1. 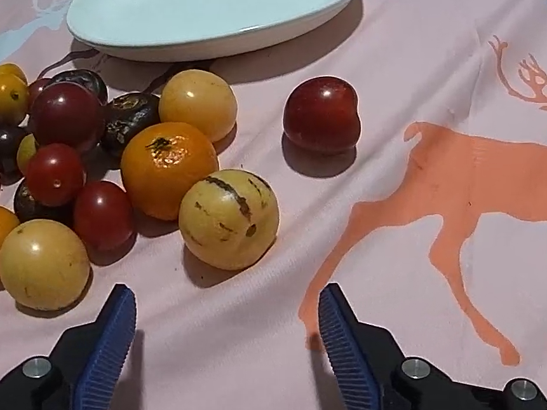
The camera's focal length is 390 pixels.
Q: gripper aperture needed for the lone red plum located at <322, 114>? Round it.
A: 4 cm
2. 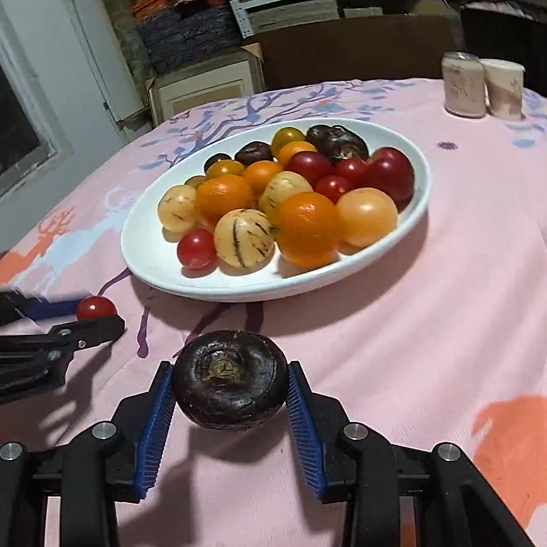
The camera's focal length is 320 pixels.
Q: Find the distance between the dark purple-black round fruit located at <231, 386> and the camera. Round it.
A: 11 cm
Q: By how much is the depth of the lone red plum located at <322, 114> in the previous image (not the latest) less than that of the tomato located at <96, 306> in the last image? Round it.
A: 4 cm
